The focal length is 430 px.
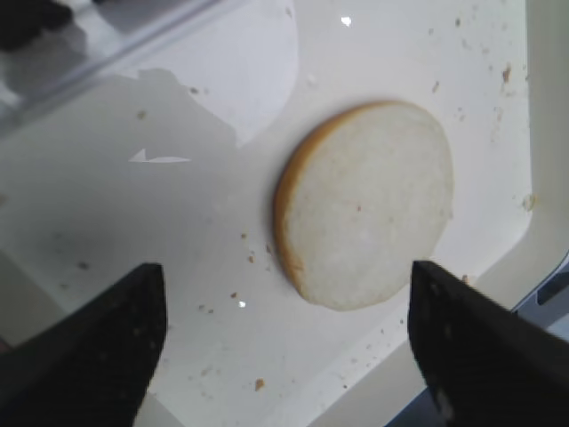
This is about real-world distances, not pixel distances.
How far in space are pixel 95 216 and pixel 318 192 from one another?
79mm

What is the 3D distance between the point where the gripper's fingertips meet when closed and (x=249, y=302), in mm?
70

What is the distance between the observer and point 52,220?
0.440 feet

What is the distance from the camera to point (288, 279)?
7.59 inches

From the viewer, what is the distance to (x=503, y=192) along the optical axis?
0.251 m

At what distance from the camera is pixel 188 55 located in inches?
5.28

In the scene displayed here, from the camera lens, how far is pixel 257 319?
0.193 m

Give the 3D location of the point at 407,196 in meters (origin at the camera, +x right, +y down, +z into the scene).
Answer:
(0.054, 0.002, 0.193)

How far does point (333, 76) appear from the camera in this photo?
0.535 ft

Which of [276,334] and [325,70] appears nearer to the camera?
[325,70]

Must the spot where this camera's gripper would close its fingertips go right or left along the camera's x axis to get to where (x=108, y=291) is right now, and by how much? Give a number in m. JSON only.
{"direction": "left", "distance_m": 0.041}

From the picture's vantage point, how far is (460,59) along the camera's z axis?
0.192 metres

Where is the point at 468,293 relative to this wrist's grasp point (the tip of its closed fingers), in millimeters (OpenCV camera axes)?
(40, -6, -24)

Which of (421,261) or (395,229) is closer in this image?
(421,261)

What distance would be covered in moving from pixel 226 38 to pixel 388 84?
72 mm

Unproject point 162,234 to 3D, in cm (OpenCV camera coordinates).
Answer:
(-4.4, 1.5, 15.4)

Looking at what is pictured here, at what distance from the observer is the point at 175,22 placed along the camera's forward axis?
12.8cm

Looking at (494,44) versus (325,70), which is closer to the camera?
(325,70)

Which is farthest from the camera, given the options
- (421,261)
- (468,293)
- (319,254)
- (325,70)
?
(319,254)

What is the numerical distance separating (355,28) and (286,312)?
12.5 cm

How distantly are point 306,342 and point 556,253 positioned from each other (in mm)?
170

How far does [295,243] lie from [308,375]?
9.3cm

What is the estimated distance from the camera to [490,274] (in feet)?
0.899

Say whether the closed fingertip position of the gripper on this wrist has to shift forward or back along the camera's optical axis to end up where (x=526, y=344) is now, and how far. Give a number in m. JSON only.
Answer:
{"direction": "back", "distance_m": 0.046}

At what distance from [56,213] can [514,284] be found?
25.4 centimetres

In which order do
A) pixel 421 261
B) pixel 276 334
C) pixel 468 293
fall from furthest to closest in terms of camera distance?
pixel 276 334 > pixel 421 261 > pixel 468 293

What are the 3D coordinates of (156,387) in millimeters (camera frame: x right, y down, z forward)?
(-53, 80, 180)
